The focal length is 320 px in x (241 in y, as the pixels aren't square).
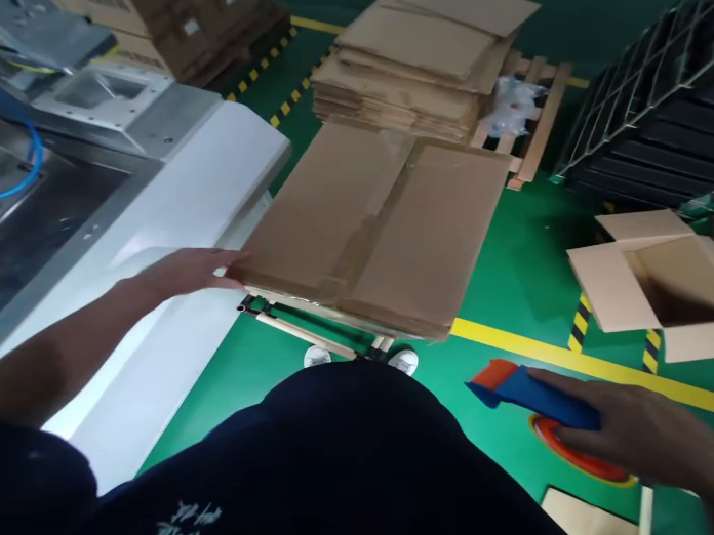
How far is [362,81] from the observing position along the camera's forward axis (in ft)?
4.623

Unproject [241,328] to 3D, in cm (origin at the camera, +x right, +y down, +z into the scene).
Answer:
(-48.5, 33.4, 134.4)

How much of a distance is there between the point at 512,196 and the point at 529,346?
1.032 meters

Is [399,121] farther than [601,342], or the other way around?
[601,342]

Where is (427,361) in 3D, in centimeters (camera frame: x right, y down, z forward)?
(30.7, 54.4, 144.1)

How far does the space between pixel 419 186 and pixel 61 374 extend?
0.552m

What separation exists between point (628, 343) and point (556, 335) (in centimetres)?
41.7

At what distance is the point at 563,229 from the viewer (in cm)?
177.2

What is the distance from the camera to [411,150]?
571 millimetres

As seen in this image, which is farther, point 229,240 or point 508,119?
point 508,119

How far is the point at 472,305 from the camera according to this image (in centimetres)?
162.0

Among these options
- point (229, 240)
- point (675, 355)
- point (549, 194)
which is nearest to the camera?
point (229, 240)

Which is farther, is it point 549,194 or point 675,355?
point 549,194

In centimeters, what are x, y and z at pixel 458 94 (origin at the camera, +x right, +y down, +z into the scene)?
(44.4, -100.6, 138.1)

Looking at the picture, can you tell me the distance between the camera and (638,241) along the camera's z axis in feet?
4.461

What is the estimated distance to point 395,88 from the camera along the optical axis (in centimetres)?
139.2

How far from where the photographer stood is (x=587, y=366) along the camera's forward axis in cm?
140.0

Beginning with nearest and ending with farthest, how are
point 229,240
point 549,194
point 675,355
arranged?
point 229,240 → point 675,355 → point 549,194

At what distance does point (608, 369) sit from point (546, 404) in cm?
140.4

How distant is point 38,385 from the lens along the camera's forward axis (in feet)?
0.982

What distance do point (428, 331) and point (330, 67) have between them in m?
1.697

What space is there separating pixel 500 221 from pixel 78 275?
1.799m

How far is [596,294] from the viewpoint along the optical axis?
1.373 meters
